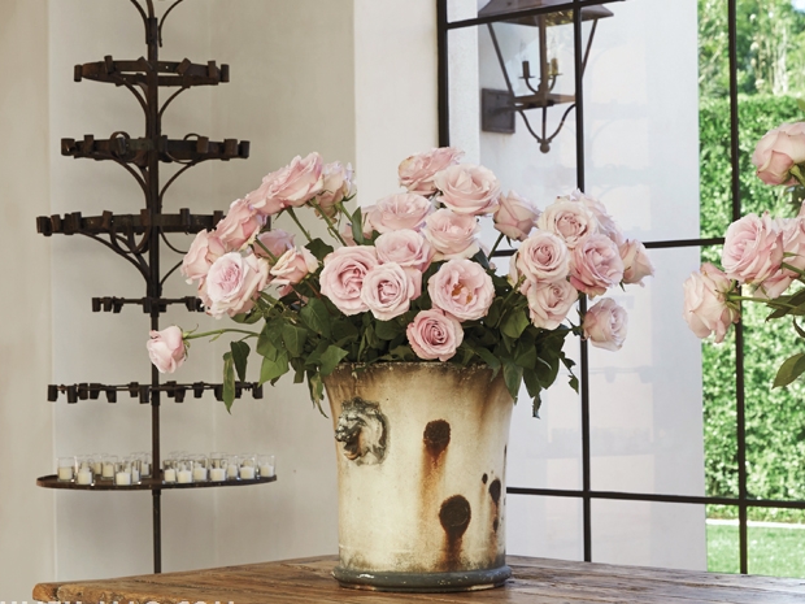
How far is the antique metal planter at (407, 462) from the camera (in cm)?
158.9
